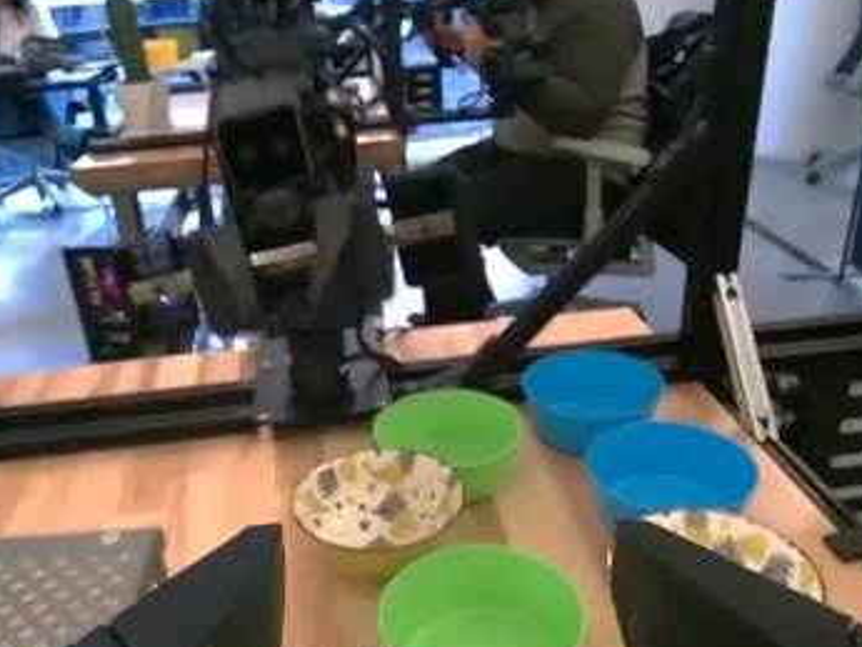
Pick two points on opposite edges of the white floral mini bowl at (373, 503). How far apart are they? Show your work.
Physical size: about 10.7 cm
Opposite edges: (319, 543), (440, 463)
Apparent size = sqrt((440 - 319)^2 + (543 - 463)^2) = 145 px
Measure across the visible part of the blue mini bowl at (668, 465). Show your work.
Physical size: about 11.5 cm
Opposite edges: (594, 480), (752, 458)
Apparent size = sqrt((752 - 594)^2 + (480 - 458)^2) = 160 px
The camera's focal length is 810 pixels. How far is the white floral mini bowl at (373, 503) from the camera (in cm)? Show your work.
Distance = focal length * physical size / apparent size = 810 * 10.7 / 145 = 59.8 cm
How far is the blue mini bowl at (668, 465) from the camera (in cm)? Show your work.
Distance = focal length * physical size / apparent size = 810 * 11.5 / 160 = 58.2 cm
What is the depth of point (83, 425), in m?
0.77
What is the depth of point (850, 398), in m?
0.79
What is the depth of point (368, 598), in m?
0.56
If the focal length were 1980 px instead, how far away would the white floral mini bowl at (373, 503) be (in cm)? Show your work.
Distance = focal length * physical size / apparent size = 1980 * 10.7 / 145 = 146.1 cm
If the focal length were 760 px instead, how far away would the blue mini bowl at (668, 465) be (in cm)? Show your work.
Distance = focal length * physical size / apparent size = 760 * 11.5 / 160 = 54.6 cm
